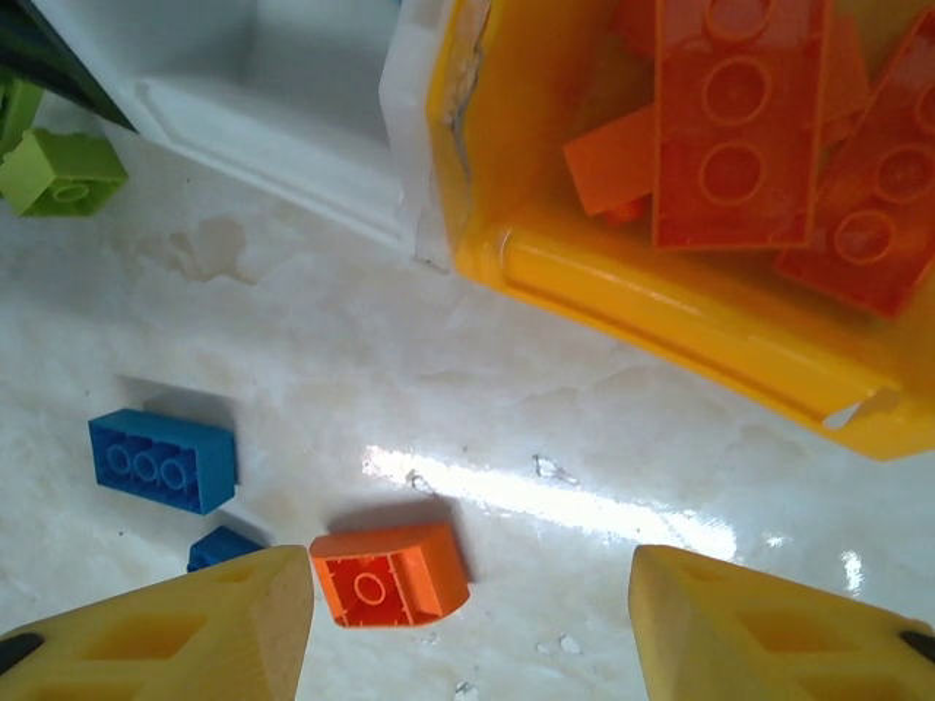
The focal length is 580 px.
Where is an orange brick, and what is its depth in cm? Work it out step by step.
Position in the image: (387, 574)
Opposite edges: (385, 529), (395, 627)
Size in pixels = √((395 − 385)² + (627 − 529)²) = 99 px
Real size ≈ 3.7 cm
Depth = focal length × real size / size in pixels = 580 × 3.7 / 99 = 21.7 cm
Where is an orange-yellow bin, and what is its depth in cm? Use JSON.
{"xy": [688, 314], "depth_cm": 13.4}
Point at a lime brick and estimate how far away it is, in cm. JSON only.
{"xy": [59, 171], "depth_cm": 21.6}
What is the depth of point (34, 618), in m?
0.35
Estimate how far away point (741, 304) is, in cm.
13.2
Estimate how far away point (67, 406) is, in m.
0.29
